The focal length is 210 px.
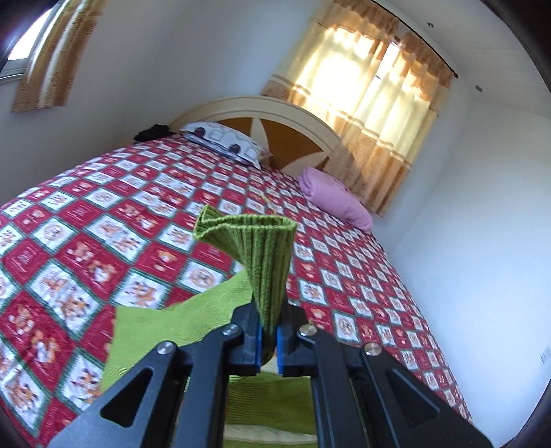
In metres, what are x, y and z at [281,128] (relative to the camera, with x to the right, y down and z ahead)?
(0.094, -0.763, 1.382)

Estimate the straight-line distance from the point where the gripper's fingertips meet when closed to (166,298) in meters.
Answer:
0.24

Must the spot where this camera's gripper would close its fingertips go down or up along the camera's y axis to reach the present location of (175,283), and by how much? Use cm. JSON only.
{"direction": "down", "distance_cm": 4.8}

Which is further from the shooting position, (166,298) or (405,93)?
(405,93)

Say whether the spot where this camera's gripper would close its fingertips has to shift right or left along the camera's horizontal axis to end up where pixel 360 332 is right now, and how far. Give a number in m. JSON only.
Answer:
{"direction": "right", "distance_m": 0.226}

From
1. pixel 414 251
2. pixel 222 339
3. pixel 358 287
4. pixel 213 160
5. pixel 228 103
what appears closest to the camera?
pixel 222 339

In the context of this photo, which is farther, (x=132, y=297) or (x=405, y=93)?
(x=405, y=93)

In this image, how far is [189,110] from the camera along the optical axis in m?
1.35

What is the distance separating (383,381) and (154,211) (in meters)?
0.53

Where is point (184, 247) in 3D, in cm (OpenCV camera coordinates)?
(-17.3, 2.8, 41.0)

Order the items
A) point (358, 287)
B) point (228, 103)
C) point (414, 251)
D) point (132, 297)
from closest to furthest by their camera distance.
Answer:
1. point (132, 297)
2. point (358, 287)
3. point (228, 103)
4. point (414, 251)

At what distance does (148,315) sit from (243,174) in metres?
0.89

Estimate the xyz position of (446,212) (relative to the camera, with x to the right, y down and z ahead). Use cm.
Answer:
(161.2, -20.3, 140.0)

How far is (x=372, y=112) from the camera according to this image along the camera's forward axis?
1298 mm

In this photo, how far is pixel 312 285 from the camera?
20.65 inches

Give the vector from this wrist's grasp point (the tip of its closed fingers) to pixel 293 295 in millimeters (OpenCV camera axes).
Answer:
(55, 101, 324)

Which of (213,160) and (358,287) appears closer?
(358,287)

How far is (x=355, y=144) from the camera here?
141.2 cm

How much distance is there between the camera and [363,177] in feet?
4.99

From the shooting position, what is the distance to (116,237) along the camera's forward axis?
332mm

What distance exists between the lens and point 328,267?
2.099ft

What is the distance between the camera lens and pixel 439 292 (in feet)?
4.02

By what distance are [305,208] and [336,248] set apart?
32.0cm

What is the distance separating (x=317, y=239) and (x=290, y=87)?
1.18 meters

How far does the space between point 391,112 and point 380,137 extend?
26.9cm

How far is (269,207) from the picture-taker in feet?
2.69

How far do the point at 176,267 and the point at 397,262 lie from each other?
6.855 feet
